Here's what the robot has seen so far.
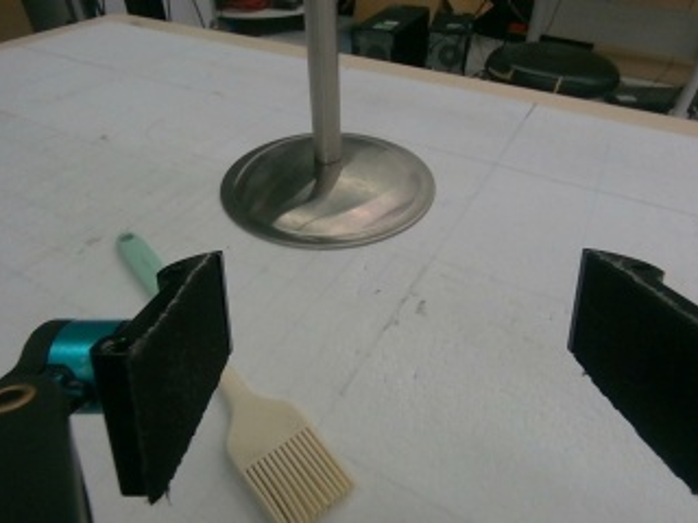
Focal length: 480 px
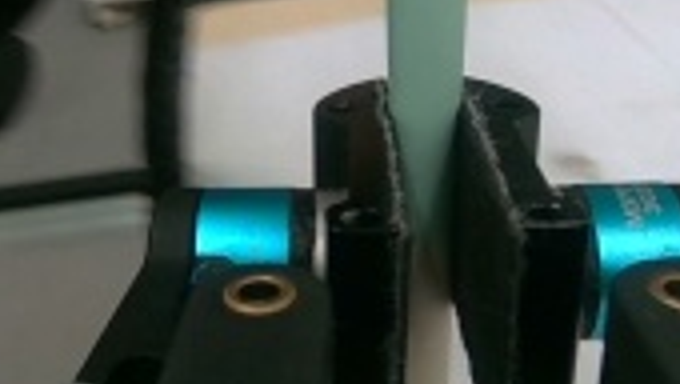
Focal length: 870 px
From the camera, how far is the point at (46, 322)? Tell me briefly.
The camera depth at the point at (46, 322) is 124.0 cm.
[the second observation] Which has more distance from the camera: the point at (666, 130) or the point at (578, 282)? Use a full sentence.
For the point at (578, 282) versus the point at (666, 130), the deeper object is the point at (666, 130).
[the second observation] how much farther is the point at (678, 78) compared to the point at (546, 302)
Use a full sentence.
The additional distance from the camera to the point at (678, 78), beyond the point at (546, 302), is 35.5 cm.
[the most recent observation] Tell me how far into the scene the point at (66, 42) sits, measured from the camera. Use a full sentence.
The point at (66, 42) has a depth from the camera of 198.5 cm.
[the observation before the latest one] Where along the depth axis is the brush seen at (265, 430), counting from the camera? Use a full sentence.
Relative to the camera, the brush seen at (265, 430) sits at a depth of 19.0 cm.
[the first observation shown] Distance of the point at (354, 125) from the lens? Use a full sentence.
Along the camera's viewing axis, the point at (354, 125) is 40.8 cm out.
